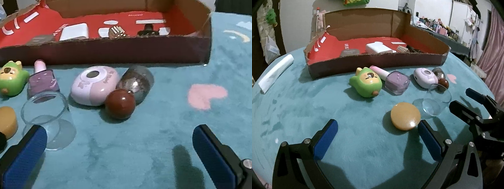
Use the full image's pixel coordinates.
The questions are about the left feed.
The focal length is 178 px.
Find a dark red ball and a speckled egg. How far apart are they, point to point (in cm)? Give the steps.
Dark red ball: at (120, 105), depth ~ 14.2 cm
Speckled egg: at (137, 81), depth ~ 16.0 cm
Gap across the image ~ 2.4 cm
Depth gap = 16.0 - 14.2 = 1.8 cm
Straight-line distance = sqrt(gap across the image**2 + depth gap**2) = sqrt(2.4**2 + 1.8**2) = 3.0 cm
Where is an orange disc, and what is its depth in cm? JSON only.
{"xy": [1, 122], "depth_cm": 13.4}
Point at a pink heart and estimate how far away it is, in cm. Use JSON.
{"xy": [206, 96], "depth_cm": 16.3}
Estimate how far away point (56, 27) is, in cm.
39.6
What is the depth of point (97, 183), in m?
0.103
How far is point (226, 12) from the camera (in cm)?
109.9
